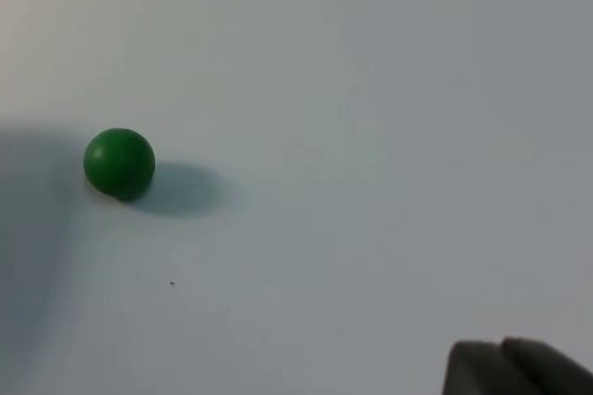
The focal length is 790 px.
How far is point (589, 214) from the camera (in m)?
0.472
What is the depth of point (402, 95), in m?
0.548
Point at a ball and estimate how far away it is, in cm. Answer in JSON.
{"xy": [119, 163], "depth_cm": 47.5}
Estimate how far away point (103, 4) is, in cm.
63.7
